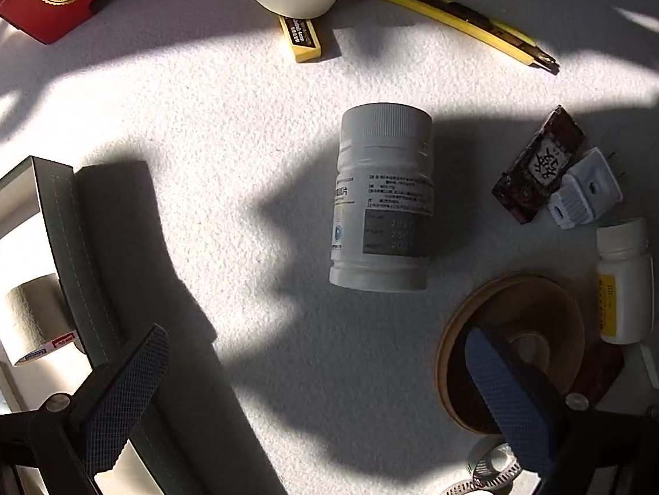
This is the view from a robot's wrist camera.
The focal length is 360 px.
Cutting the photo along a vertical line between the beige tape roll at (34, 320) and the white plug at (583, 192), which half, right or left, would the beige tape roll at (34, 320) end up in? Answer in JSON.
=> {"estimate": "left"}
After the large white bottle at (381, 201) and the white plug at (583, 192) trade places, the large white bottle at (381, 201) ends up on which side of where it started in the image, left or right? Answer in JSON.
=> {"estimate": "right"}
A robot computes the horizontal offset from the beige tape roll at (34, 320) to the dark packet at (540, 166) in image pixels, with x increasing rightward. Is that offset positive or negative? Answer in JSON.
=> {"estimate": "positive"}
